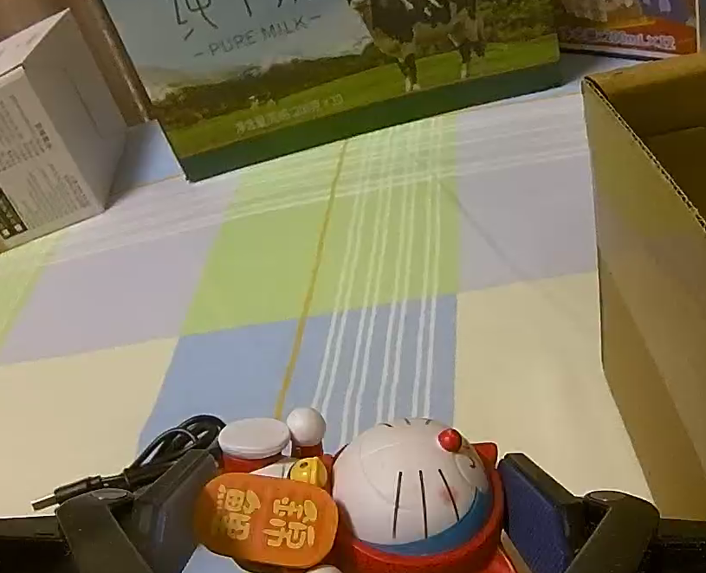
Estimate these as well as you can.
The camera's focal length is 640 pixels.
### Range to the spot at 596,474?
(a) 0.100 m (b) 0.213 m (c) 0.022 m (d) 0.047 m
b

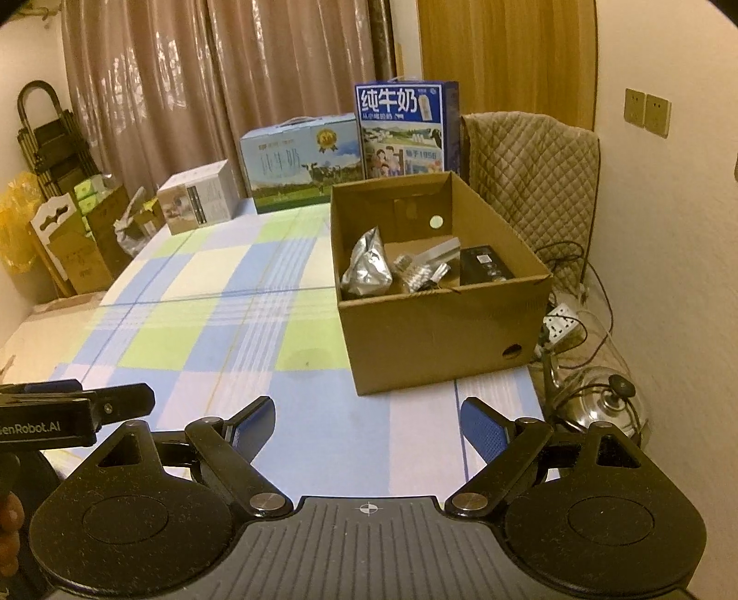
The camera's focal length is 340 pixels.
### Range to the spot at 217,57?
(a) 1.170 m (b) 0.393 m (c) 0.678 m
a

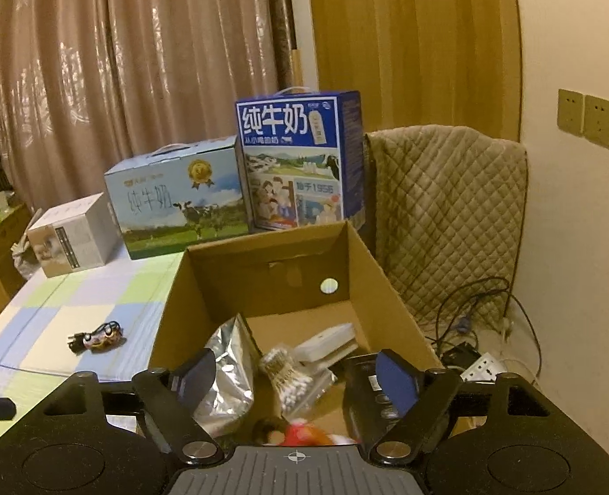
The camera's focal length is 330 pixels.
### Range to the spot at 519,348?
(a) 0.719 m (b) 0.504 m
a

